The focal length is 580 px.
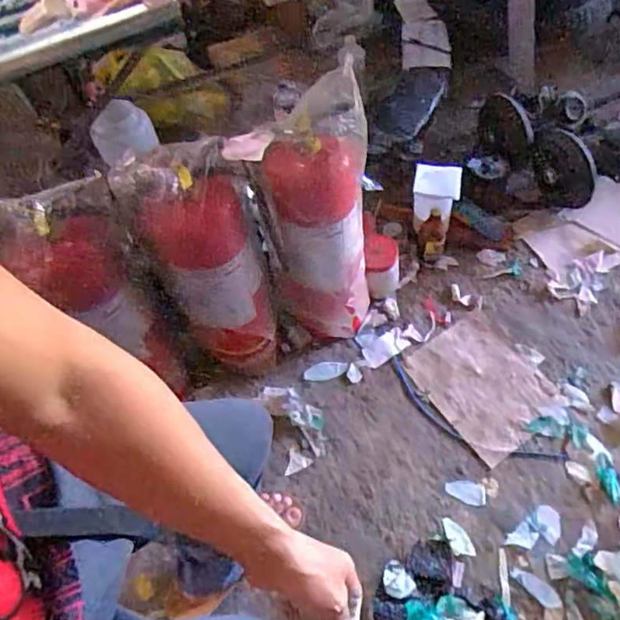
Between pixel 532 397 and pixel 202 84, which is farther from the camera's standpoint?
pixel 202 84

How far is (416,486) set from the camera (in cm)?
121.8

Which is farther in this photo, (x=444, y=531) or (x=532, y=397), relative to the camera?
(x=532, y=397)

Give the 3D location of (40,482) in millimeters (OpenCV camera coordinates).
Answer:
(-269, 170, 622)

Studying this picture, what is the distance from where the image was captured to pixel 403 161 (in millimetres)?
1587

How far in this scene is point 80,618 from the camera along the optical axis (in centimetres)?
55.9

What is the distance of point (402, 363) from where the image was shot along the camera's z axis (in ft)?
4.44

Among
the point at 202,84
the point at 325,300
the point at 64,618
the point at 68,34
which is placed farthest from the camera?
the point at 202,84

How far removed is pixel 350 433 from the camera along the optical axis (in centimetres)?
128.9

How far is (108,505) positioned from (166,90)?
4.623ft

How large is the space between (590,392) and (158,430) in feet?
3.64

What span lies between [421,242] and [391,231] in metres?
0.09

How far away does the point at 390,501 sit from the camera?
1205 mm

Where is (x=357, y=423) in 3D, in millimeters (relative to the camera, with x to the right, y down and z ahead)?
(106, 242, 1298)

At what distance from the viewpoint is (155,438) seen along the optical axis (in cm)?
44.0

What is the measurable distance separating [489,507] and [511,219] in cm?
73.6

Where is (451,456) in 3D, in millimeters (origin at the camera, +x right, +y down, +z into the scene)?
(298, 302, 1240)

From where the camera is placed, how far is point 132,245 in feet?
3.28

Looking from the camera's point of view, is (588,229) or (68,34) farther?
(588,229)

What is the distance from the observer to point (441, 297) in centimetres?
145.1

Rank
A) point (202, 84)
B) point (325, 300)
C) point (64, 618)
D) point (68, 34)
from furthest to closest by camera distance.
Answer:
point (202, 84) → point (325, 300) → point (68, 34) → point (64, 618)

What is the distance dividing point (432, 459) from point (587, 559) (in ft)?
1.08

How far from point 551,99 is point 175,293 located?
1243mm
